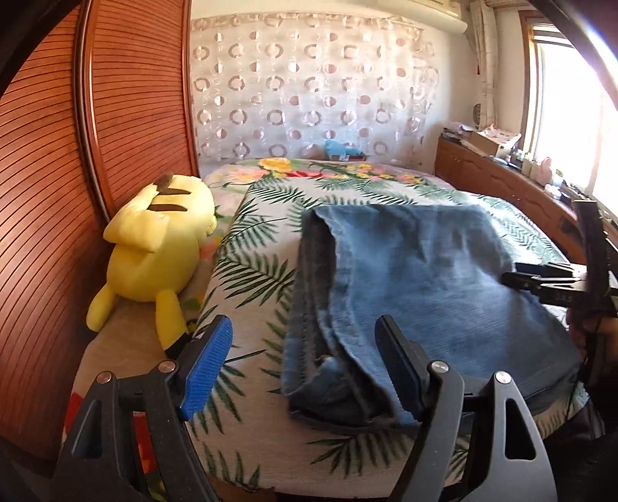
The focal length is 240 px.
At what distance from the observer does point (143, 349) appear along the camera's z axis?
35.4 cm

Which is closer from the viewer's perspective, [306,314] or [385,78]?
[306,314]

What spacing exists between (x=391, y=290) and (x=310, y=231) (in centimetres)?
8.8

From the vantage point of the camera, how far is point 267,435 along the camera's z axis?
0.379ft

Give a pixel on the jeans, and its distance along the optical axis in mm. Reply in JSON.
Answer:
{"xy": [406, 294], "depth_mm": 181}

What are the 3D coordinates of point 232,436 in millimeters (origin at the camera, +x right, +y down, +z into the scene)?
(-44, 109, 112)

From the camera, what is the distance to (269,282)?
22.2 cm

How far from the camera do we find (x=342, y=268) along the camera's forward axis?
177 millimetres

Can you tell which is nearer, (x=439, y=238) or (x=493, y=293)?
(x=493, y=293)

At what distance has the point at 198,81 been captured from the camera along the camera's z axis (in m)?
1.389

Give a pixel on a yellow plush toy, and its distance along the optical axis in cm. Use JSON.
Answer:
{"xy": [155, 255], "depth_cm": 38.1}

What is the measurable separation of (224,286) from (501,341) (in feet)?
0.817

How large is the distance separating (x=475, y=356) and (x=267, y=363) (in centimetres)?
15.4

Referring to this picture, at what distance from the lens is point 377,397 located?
0.097 m

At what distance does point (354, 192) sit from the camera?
38.5 centimetres

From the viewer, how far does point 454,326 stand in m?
0.153

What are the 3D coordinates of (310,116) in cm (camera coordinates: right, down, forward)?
(5.5, -115.8, 169.8)

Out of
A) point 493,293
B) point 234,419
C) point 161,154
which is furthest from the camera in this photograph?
point 161,154

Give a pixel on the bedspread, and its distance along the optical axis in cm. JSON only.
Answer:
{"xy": [251, 425], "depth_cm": 12.0}

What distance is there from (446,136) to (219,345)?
2.392 metres

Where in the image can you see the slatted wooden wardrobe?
(58,193)
